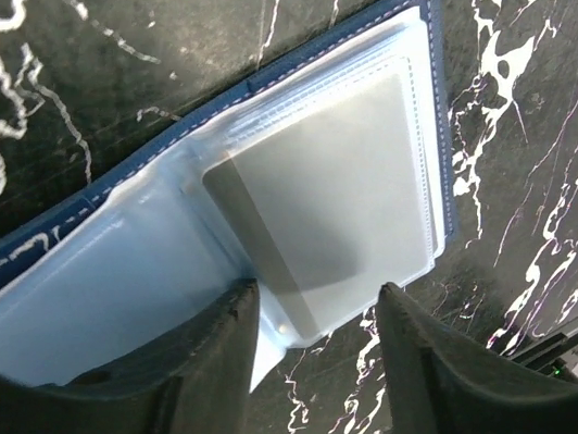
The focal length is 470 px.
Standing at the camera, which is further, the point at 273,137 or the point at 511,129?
the point at 511,129

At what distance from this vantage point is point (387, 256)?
0.532 feet

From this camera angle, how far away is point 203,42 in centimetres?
10.3

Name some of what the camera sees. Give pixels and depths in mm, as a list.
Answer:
- pale card (338, 164): 132 mm

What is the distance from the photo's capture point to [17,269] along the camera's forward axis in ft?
0.347

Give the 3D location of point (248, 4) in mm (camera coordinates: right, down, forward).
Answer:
(-9, -45, 103)

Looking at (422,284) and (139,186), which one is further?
(422,284)

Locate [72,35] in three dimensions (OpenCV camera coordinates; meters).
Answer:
(-0.040, -0.033, 0.090)

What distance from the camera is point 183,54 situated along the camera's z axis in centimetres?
10.2

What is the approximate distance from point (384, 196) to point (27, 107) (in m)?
0.097

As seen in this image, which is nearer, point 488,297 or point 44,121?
point 44,121

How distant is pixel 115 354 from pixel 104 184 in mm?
50

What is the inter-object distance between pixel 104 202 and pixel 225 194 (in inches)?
1.11

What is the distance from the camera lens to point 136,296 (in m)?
0.125

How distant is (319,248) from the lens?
0.145m

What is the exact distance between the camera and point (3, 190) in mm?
98

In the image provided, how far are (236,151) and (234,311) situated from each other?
0.127 feet

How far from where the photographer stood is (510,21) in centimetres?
14.9
